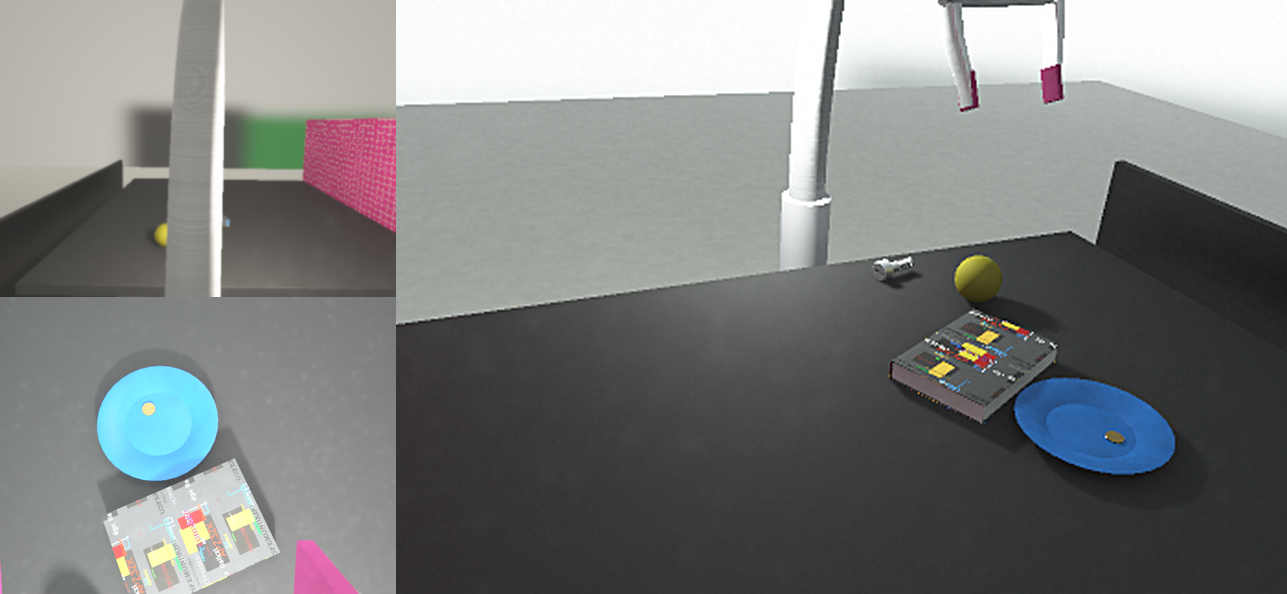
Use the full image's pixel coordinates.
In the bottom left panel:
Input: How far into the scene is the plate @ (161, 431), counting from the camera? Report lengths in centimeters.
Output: 45.9 cm
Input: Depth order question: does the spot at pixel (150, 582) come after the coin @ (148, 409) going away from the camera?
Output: no
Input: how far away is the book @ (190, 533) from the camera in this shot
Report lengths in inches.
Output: 15.8 in
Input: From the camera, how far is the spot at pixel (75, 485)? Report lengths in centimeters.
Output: 44.5 cm
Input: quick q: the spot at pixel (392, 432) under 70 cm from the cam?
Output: yes
